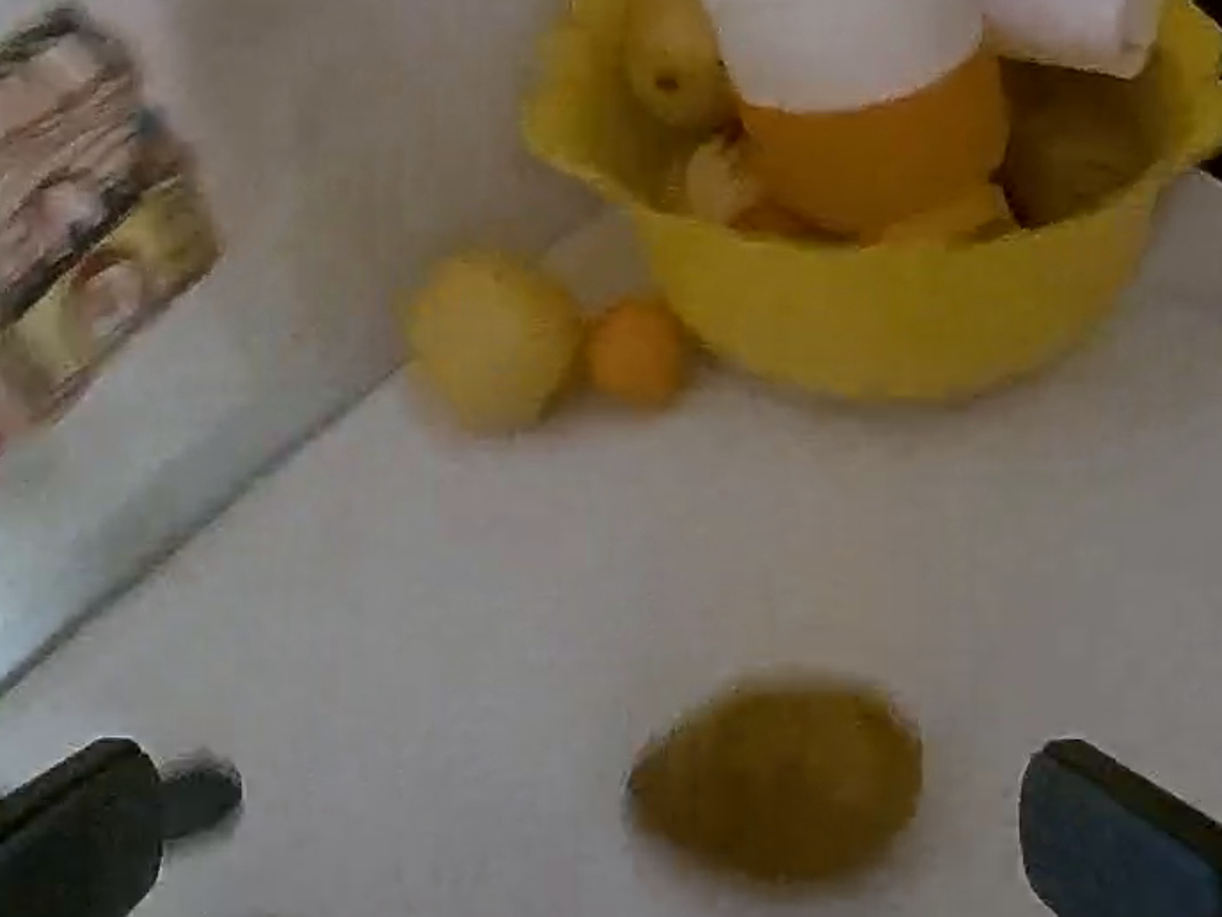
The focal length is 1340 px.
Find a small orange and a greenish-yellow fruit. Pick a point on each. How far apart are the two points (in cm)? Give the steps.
Small orange: pixel (640, 358), depth: about 42.5 cm
Greenish-yellow fruit: pixel (491, 326), depth: about 41.7 cm
Difference in the image plane: about 4.8 cm
Depth difference = 42.5 - 41.7 = 0.8 cm
Distance = sqrt(difference in the image plane^2 + depth difference^2) = sqrt(4.8^2 + 0.8^2) = 4.9 cm
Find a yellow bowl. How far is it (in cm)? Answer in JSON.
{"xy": [896, 318], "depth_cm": 36.1}
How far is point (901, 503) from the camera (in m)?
0.388
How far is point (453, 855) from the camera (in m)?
0.340
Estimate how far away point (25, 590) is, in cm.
39.1
